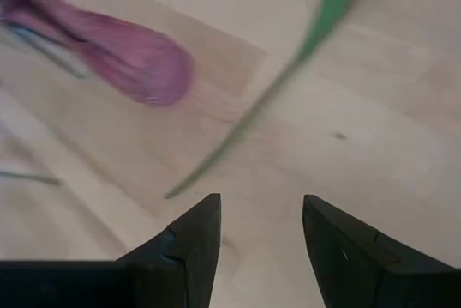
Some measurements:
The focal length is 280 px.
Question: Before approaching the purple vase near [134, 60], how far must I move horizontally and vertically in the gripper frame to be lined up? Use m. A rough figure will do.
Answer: Left 0.09 meters and up 0.05 meters.

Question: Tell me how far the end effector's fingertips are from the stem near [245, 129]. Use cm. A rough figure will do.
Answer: Approx. 14 centimeters.

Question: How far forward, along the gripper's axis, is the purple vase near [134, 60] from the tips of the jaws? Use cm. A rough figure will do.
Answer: Approx. 14 centimeters.

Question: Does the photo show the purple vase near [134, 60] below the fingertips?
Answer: No.

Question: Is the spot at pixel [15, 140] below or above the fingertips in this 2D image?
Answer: Above.

